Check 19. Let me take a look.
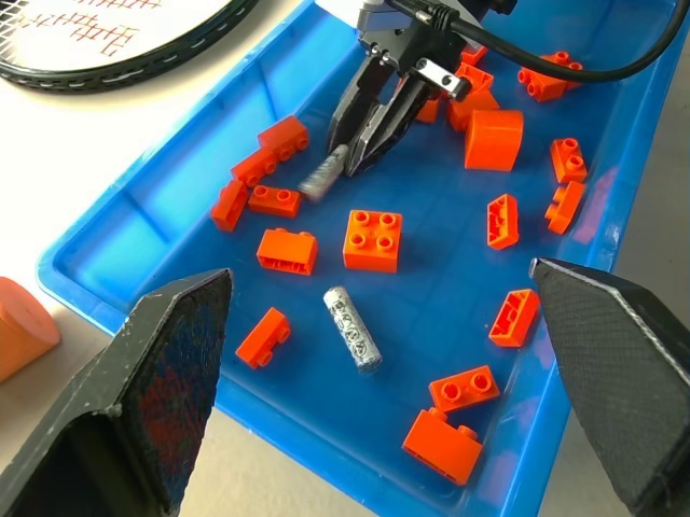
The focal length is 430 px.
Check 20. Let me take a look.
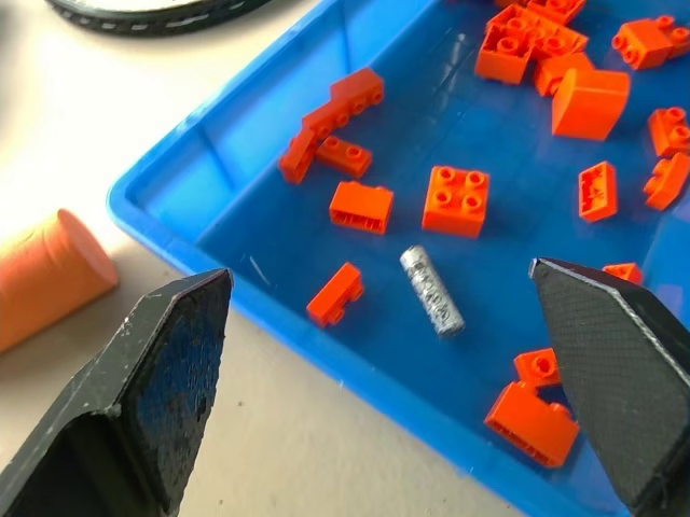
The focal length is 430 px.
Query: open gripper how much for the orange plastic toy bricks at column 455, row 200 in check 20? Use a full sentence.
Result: A gripper closing on the orange plastic toy bricks at column 455, row 200 in check 20 needs an opening of about 3.0 centimeters.
